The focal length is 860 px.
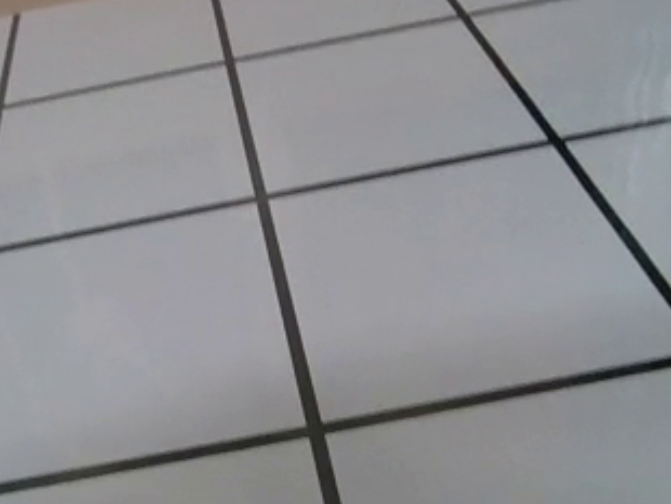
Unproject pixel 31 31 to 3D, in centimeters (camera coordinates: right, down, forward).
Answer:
(-14.7, -10.7, 40.7)

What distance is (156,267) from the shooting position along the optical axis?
26.4 centimetres

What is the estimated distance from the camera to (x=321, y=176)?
293mm

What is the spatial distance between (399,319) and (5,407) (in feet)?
0.364

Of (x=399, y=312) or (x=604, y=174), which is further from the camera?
(x=604, y=174)

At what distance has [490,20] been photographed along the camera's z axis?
14.45 inches

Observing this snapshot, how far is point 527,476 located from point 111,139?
0.669 ft

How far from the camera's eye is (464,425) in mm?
209

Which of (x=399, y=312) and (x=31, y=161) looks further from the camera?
(x=31, y=161)

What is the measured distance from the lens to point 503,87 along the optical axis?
1.070 ft

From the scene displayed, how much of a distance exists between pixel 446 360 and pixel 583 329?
0.120ft

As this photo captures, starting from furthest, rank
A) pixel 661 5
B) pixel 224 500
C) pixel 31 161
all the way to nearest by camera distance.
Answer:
pixel 661 5 > pixel 31 161 > pixel 224 500

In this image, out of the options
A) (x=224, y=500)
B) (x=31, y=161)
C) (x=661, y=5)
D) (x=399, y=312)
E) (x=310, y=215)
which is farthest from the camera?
(x=661, y=5)

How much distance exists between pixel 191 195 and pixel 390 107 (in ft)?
0.273

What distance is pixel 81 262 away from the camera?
268 millimetres

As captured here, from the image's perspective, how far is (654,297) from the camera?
0.781 ft

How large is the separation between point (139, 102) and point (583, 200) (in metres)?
0.176

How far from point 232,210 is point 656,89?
15.4cm

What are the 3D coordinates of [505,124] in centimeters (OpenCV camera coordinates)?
(5.8, -4.4, 30.7)

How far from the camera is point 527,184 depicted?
0.920 ft

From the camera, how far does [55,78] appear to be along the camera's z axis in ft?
1.200

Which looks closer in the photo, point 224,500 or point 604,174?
point 224,500

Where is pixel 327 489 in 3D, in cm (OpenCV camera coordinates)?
(-0.2, 5.5, 19.7)
